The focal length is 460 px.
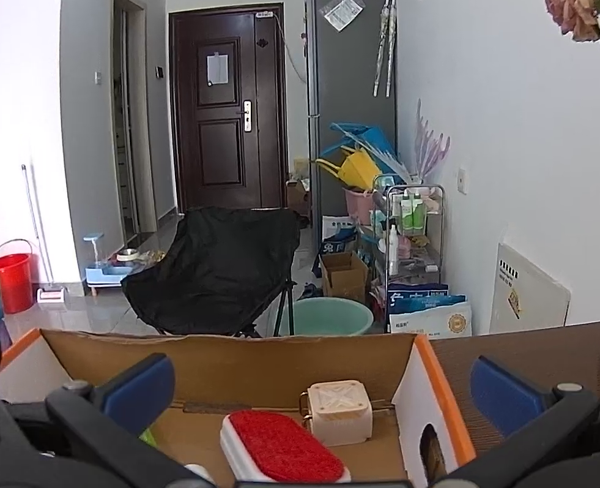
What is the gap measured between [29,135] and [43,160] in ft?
0.597

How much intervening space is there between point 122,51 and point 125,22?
31.4 centimetres

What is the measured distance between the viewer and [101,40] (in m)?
2.807

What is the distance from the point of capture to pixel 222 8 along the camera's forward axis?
13.565 ft

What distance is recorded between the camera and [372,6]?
2.586m

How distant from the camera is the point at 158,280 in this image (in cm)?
151.7

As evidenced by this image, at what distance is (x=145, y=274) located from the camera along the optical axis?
1506 millimetres

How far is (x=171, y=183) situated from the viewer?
179.84 inches

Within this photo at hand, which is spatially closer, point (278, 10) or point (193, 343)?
point (193, 343)

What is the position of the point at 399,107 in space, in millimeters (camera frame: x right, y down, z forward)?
(609, -851, 2703)

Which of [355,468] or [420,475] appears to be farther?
[355,468]

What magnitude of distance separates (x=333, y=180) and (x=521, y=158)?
1758 mm

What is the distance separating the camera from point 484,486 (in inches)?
2.18

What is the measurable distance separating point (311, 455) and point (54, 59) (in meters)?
2.717

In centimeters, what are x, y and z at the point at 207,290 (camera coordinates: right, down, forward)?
(-32.8, 16.3, 158.0)

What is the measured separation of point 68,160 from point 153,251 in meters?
1.028

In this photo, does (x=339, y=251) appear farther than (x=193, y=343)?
Yes

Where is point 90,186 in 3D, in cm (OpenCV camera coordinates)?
(-138.5, -38.0, 277.4)

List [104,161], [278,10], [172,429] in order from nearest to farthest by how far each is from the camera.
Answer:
[172,429], [104,161], [278,10]

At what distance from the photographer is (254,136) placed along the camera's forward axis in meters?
4.507

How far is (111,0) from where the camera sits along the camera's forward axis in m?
2.855

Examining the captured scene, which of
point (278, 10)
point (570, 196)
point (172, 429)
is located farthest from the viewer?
point (278, 10)

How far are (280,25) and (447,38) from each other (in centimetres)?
294.9
